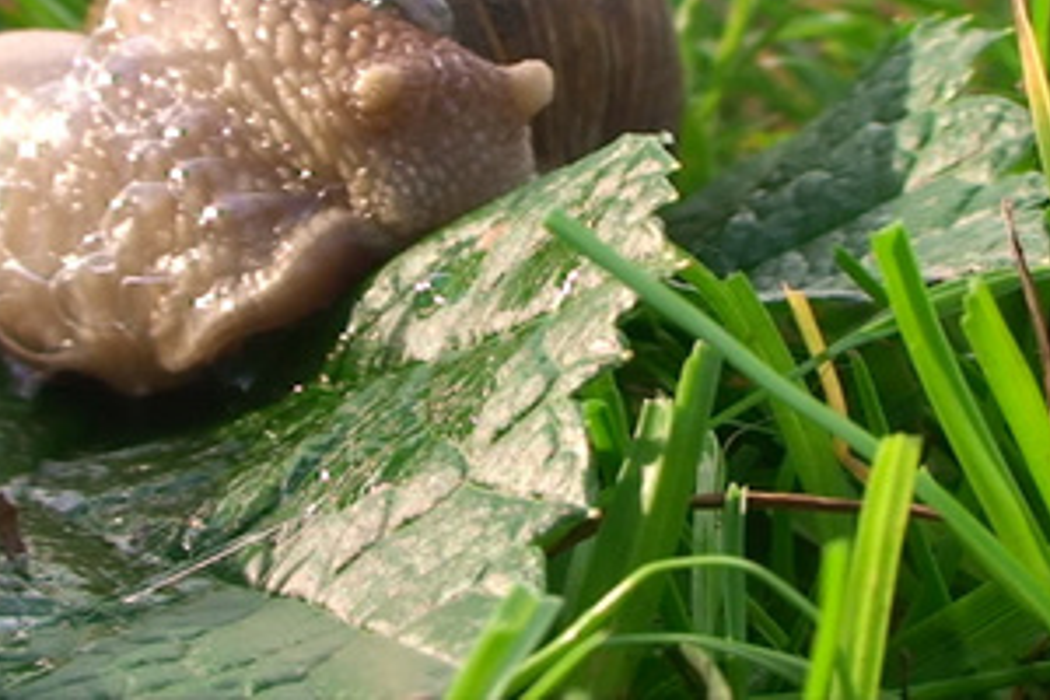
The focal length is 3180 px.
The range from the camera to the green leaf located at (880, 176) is 0.236 m.
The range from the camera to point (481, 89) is 0.248 m.
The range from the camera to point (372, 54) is 0.251 m.
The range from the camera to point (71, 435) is 0.240 m.
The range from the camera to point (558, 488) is 0.192 m.
